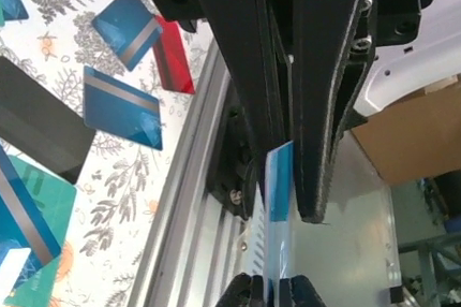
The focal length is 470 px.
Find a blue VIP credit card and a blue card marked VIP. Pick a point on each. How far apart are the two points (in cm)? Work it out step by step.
Blue VIP credit card: pixel (121, 115), depth ~ 38.7 cm
Blue card marked VIP: pixel (128, 27), depth ~ 43.3 cm
Offset across the image ~ 8.4 cm
Depth offset = 43.3 - 38.7 = 4.6 cm
Total distance = sqrt(offset across the image**2 + depth offset**2) = sqrt(8.4**2 + 4.6**2) = 9.6 cm
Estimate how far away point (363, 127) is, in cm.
93.8
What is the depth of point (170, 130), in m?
0.44
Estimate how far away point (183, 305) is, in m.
0.38
